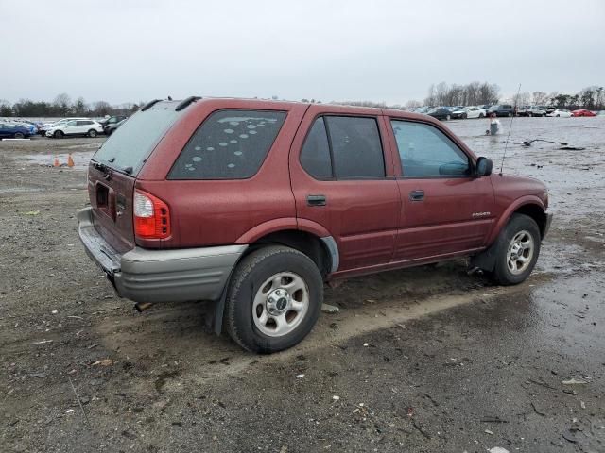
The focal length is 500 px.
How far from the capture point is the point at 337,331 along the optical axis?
13.4 ft

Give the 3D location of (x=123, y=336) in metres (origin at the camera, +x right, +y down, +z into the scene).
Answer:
(-1.42, 0.87, 3.93)

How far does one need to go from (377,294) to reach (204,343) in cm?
189

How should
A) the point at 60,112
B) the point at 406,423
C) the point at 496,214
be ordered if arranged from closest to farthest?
the point at 406,423 < the point at 496,214 < the point at 60,112

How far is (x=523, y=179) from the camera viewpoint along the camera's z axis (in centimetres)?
521

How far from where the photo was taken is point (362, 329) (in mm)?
4137

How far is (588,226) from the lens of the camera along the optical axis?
26.3 feet

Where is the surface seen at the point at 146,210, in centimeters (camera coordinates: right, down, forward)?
(-98, -10, 312)

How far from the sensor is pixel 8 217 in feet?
27.4

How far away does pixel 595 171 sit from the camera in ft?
48.6

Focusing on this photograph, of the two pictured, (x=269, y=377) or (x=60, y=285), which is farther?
(x=60, y=285)

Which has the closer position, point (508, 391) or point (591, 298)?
point (508, 391)

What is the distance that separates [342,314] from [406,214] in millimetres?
1066

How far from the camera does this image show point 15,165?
721 inches

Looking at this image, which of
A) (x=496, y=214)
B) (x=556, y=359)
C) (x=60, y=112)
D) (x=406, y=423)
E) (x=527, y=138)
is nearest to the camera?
(x=406, y=423)

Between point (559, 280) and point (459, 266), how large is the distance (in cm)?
106

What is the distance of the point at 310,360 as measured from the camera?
361 cm

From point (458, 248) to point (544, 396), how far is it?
1.84m

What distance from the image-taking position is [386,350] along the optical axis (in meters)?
3.77

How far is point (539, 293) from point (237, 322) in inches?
130

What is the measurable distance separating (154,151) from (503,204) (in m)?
3.42

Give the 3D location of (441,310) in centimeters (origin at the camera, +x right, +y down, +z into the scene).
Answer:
(129, 78, 459)

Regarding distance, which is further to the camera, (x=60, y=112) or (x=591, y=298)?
(x=60, y=112)
